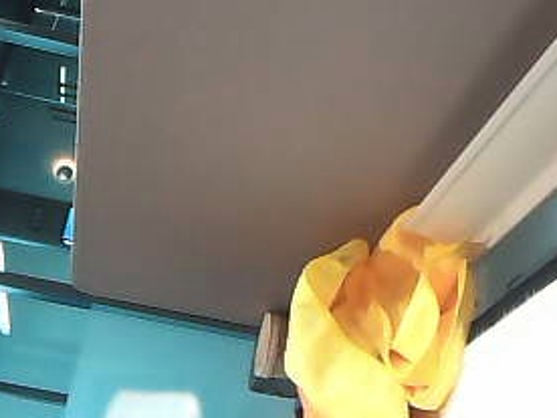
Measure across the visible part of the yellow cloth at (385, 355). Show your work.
Actual size ≈ 13.9 cm
Endpoints: (290, 332), (458, 374)
Apparent size = sqrt((458 - 290)^2 + (374 - 332)^2) = 173 px
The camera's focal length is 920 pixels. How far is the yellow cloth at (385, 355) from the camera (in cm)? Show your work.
Distance from the camera = focal length * actual size / apparent size = 920 * 13.9 / 173 = 73.9 cm
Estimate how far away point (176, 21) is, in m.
0.62
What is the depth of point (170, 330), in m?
3.04
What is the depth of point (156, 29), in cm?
62.8
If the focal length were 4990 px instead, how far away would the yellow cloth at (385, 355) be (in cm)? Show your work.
Distance from the camera = focal length * actual size / apparent size = 4990 * 13.9 / 173 = 400.9 cm
